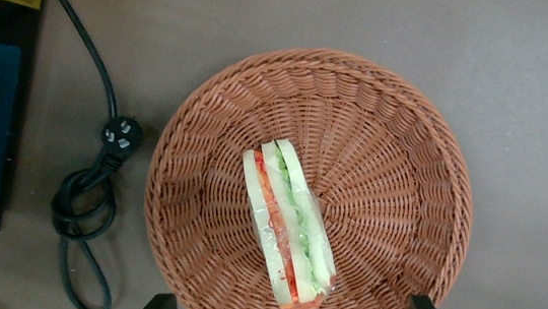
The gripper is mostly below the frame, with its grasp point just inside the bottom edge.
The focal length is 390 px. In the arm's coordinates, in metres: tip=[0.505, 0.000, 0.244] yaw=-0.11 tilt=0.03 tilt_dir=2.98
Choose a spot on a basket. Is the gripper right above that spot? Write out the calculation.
Basket: at (404, 120)
Going straight down, the gripper lands at: (316, 205)
Error right in the image: about 0.077 m
Error up in the image: about 0.068 m
Image right, in the arm's axes = (cos(yaw), sin(yaw)) = (cos(-0.11), sin(-0.11)) = (0.994, -0.110)
Image up, in the arm's axes = (-sin(yaw), cos(yaw)) = (0.110, 0.994)
Move = error right * image right + error up * image up = 0.077 * (0.994, -0.110) + 0.068 * (0.110, 0.994) = (0.084, 0.059) m
Goal = tip + move = (0.505, 0.000) + (0.084, 0.059) = (0.589, 0.059) m
Length of the move = sqrt(0.084^2 + 0.059^2) = 0.103 m
Lined up (within 0.02 m)? 0.103 >= 0.02, so no
